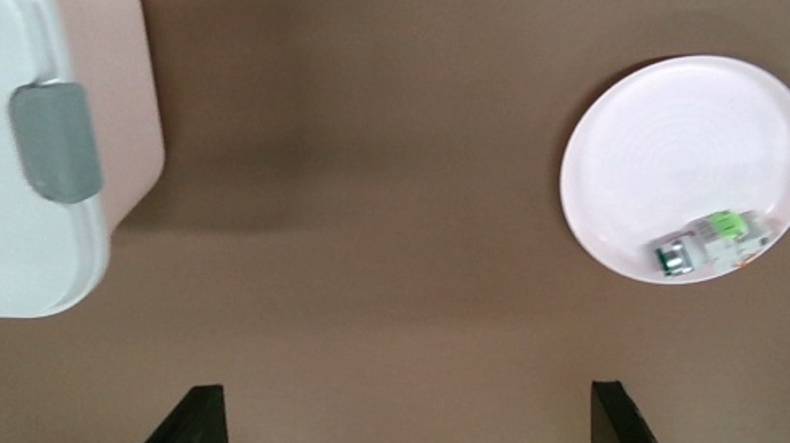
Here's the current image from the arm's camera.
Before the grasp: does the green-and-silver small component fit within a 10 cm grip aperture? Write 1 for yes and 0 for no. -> 1
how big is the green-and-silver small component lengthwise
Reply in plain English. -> I'd put the green-and-silver small component at 8.6 cm.
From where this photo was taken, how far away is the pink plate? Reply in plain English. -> Approximately 46.8 cm.
